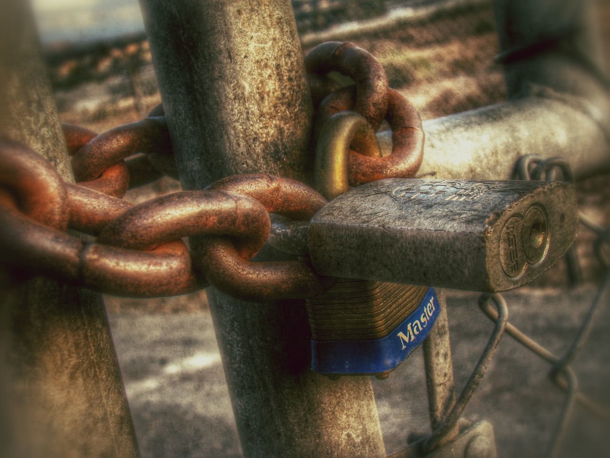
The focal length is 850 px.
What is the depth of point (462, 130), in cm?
24.9
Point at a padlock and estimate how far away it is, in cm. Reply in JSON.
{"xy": [445, 232], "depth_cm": 17.4}
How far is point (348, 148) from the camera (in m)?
0.216
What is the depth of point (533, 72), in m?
0.312
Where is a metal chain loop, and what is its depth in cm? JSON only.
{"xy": [263, 272], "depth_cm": 19.3}
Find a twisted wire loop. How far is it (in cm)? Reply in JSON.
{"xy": [477, 369], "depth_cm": 24.9}
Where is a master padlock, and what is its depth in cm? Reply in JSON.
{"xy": [355, 302], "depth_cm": 21.2}
